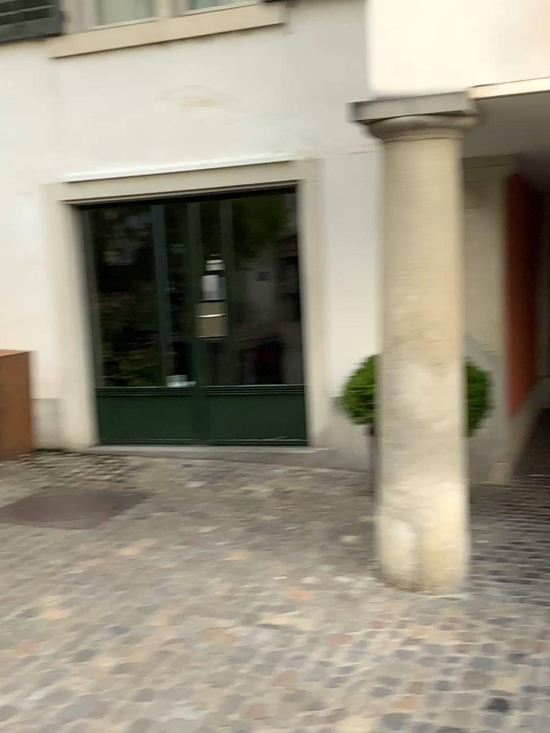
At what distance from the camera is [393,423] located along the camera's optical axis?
13.6 ft

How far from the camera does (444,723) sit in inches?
116

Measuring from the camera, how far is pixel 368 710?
3040 mm

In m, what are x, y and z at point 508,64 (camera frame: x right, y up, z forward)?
(0.98, 1.27, 3.82)

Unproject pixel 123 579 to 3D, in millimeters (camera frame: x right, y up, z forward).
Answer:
(-724, -1019, 4288)

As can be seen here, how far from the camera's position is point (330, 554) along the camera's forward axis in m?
4.65

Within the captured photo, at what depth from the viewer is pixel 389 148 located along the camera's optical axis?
3997 mm

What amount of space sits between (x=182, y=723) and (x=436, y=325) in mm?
2051

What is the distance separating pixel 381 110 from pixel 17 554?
2851mm

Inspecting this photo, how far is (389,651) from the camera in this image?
3505 mm

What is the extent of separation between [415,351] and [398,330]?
0.40 ft

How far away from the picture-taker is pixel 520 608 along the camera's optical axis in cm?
389

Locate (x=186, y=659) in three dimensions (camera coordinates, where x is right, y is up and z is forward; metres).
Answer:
(-0.34, -1.12, 3.43)

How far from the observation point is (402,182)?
13.1ft

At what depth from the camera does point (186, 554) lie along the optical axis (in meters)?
4.65
